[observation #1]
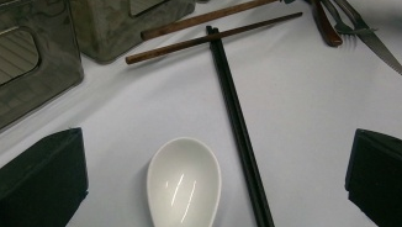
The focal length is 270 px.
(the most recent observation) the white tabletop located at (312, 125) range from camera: 21.8 cm
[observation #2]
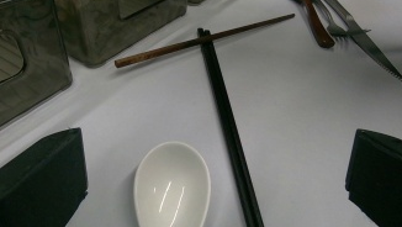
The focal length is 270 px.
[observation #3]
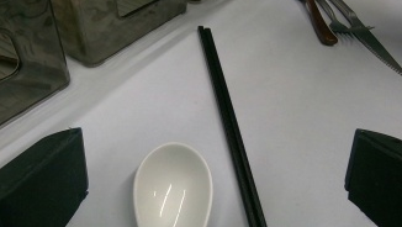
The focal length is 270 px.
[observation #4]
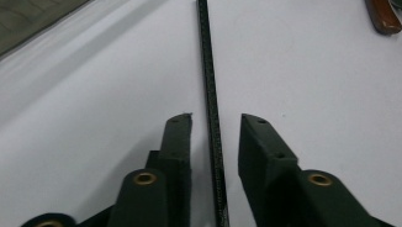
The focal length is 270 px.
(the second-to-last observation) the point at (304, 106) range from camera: 22.6 cm
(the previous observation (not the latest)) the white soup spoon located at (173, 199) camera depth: 14.1 cm
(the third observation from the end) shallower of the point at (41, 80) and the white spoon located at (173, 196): the white spoon located at (173, 196)
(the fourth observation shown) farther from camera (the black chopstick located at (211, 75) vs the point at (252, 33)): the point at (252, 33)
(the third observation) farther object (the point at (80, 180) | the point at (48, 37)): the point at (48, 37)
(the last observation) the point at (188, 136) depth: 8.7 cm
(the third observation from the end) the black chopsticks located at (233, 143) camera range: 18.9 cm
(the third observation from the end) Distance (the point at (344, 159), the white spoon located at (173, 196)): 13.2 cm
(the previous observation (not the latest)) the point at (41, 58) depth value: 17.4 cm
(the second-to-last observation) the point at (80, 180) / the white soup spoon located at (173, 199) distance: 7.1 cm
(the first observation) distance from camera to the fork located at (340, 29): 33.4 cm
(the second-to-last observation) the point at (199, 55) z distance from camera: 25.6 cm
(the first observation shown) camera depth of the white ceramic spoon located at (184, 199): 14.6 cm
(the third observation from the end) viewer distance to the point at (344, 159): 19.8 cm
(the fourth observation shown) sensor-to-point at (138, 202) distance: 6.0 cm
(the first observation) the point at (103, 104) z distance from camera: 20.3 cm
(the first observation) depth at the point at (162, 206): 14.2 cm
